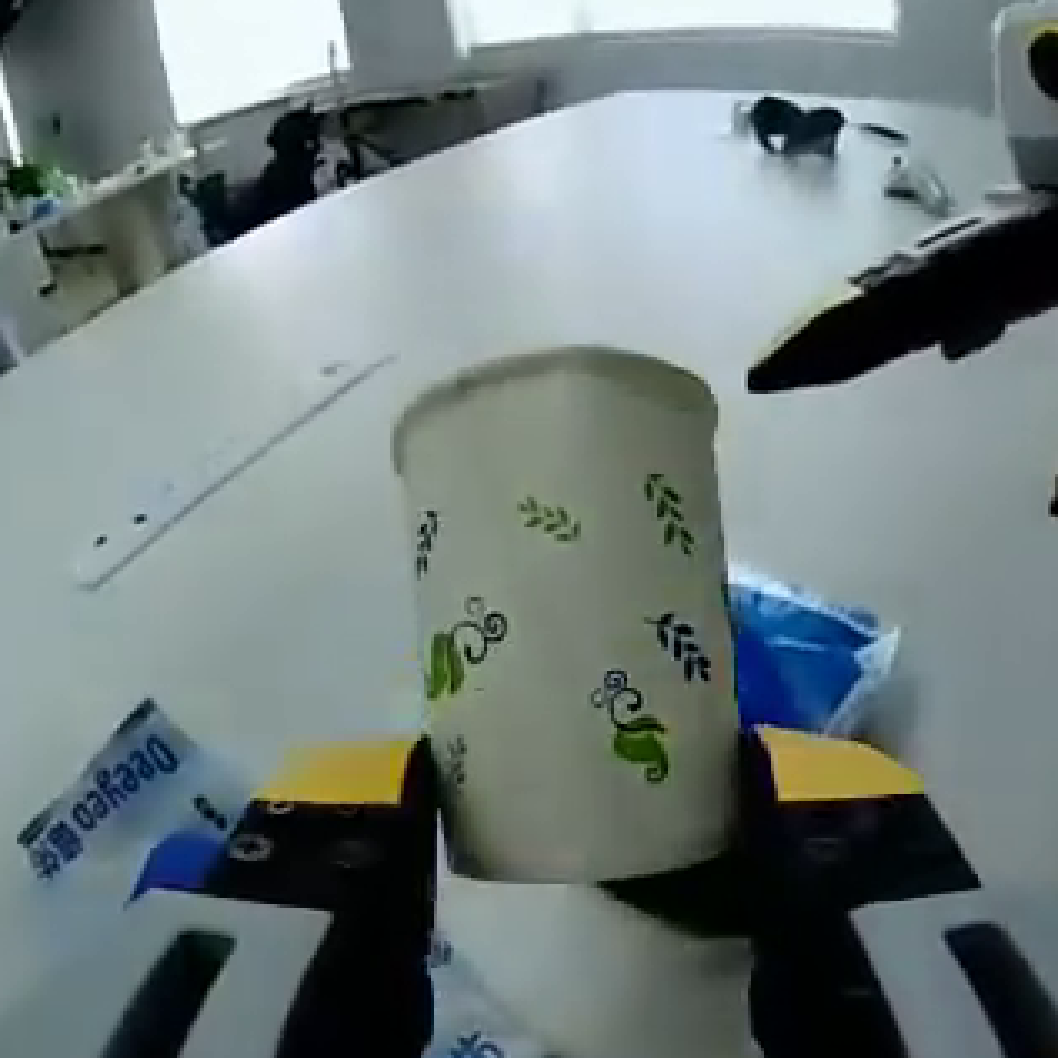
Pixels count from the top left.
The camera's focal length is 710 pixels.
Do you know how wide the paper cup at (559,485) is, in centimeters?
4.9 centimeters.
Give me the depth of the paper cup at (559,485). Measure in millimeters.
105 millimeters.
